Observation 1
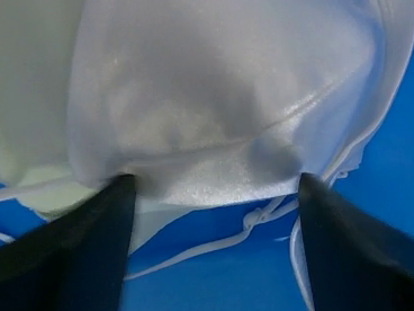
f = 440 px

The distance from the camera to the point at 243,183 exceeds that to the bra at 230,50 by 22 mm.
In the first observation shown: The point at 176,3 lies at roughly 110 mm from the camera.
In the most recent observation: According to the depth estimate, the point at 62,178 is 150 mm from the camera.
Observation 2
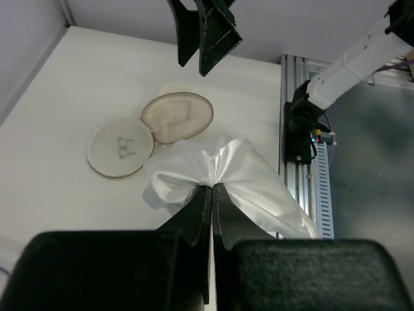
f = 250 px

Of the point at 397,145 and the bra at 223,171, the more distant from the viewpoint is the point at 397,145.
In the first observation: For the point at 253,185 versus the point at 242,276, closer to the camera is the point at 253,185.
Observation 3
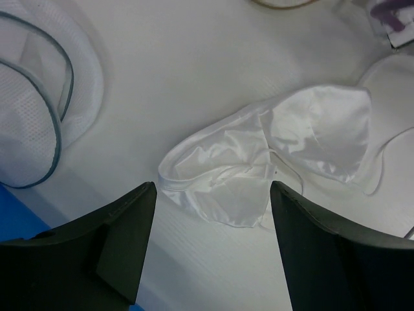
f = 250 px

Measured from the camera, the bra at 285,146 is 318 mm away.
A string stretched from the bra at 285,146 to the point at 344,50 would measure 166 mm.
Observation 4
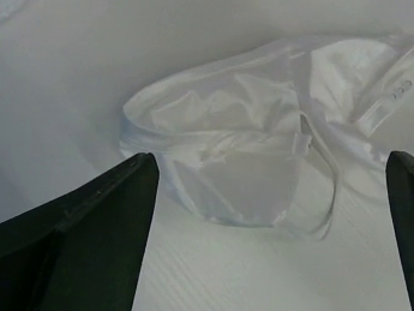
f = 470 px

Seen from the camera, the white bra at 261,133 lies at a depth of 378 mm.
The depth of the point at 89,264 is 103 mm.
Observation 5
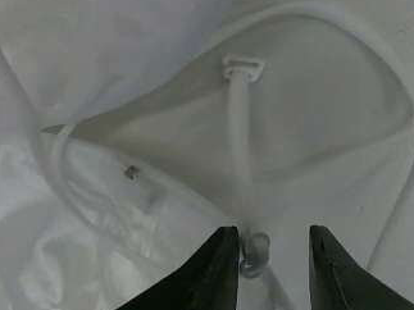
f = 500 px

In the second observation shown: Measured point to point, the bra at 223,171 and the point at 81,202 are 503 mm apart.
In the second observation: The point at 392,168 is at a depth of 670 mm.
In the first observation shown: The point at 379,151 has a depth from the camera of 217 mm.
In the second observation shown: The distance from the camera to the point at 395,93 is 808 mm.
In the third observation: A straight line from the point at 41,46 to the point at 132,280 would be 312 mm long.
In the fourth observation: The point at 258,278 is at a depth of 393 mm.
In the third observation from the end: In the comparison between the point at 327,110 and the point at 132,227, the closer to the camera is the point at 132,227.
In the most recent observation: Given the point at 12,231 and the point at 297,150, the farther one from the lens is the point at 12,231.
